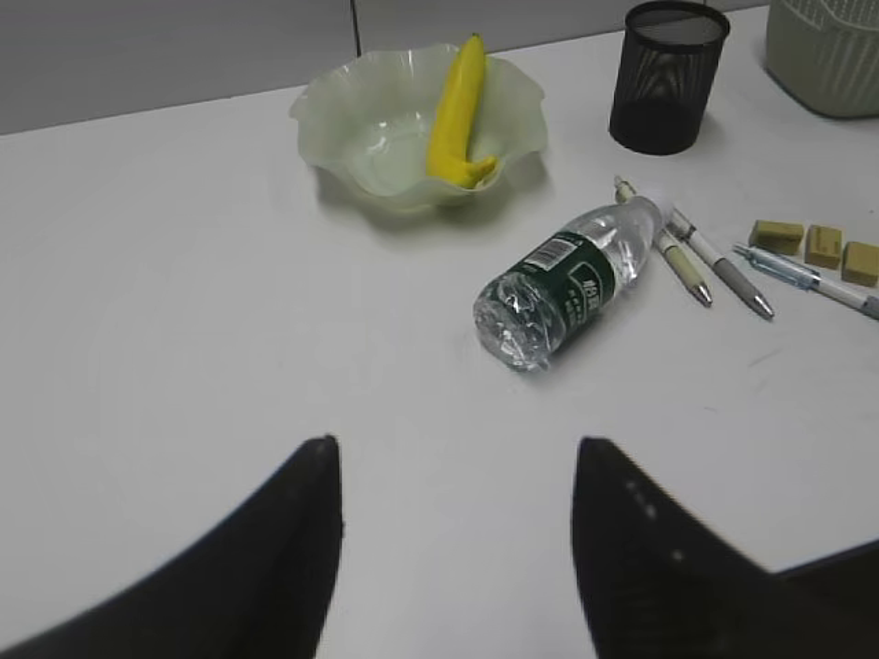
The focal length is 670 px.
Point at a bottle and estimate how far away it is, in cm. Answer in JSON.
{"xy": [554, 291], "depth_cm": 40.9}
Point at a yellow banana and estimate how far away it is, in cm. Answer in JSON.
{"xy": [449, 136], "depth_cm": 55.3}
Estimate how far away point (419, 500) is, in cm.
38.0
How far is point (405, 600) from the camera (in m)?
0.34
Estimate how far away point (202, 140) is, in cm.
63.3
